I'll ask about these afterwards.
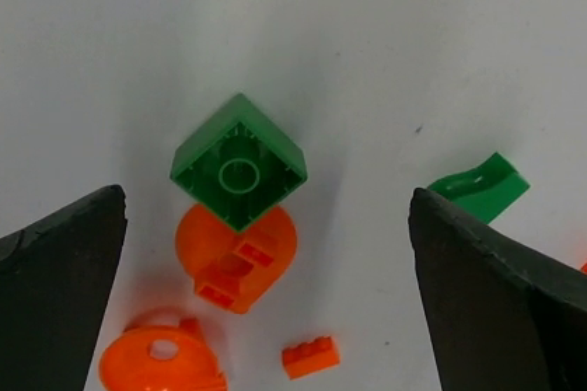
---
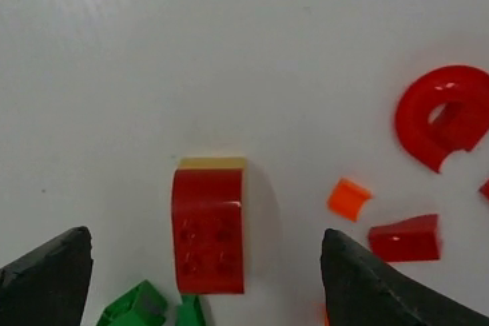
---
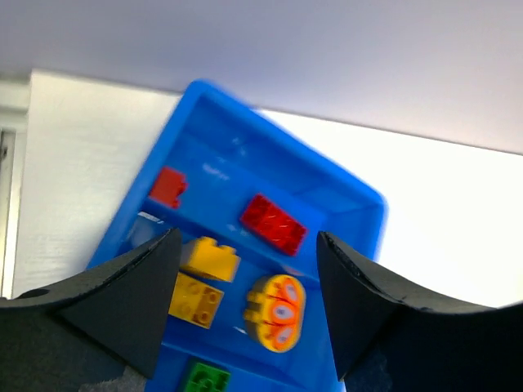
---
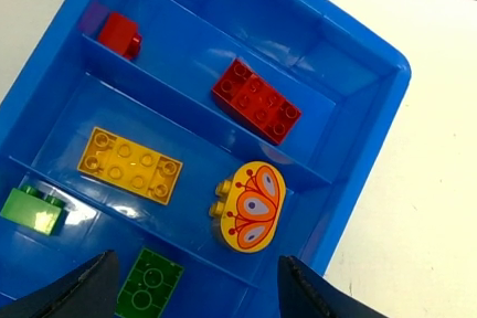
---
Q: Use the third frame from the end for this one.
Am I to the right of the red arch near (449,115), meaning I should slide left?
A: No
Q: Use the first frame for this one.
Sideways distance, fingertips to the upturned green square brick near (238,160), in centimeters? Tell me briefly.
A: Roughly 0.9 centimetres left.
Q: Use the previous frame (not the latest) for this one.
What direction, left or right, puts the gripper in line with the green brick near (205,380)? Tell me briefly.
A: It's left for the green brick near (205,380).
